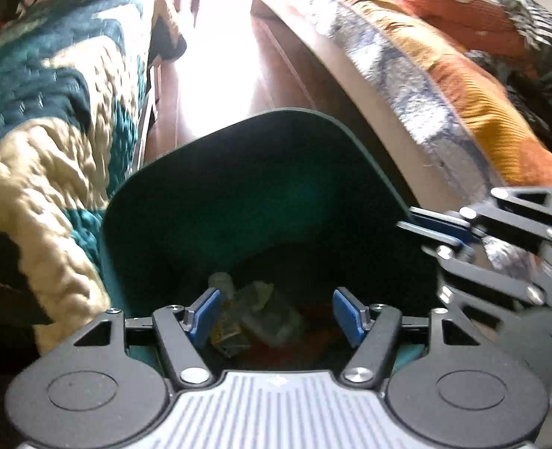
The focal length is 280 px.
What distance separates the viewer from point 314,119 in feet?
0.72

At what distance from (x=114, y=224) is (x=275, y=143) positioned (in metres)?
0.15

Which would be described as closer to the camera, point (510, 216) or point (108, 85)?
point (510, 216)

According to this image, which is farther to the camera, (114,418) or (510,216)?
(510,216)

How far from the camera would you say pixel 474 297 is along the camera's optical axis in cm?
10.6

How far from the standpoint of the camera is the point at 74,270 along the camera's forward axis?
111 millimetres

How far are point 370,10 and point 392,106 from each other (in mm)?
257

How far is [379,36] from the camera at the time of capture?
44.6 centimetres

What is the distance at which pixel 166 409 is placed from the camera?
48 mm

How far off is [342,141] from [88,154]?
19.6 cm

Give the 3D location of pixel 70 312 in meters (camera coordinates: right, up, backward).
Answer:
(-0.100, -0.043, -0.104)

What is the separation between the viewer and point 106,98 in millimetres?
184

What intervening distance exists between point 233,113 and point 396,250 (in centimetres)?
64.8

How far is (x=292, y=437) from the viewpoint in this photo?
0.04m

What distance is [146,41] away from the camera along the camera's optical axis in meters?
0.34

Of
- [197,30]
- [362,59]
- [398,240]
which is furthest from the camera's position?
[197,30]

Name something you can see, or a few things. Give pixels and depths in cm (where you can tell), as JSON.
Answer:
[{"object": "teal bin", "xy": [242, 186]}, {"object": "orange-covered bed", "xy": [447, 89], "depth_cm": 33.4}]

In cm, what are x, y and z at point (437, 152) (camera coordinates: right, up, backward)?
(24.4, 11.0, -36.5)
